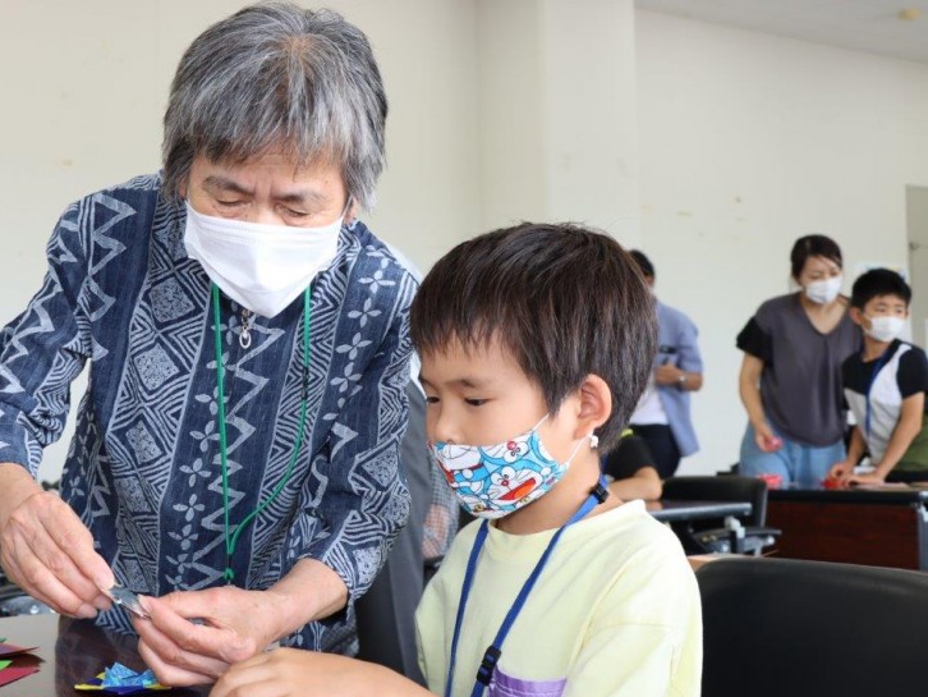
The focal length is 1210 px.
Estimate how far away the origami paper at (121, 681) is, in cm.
100.7
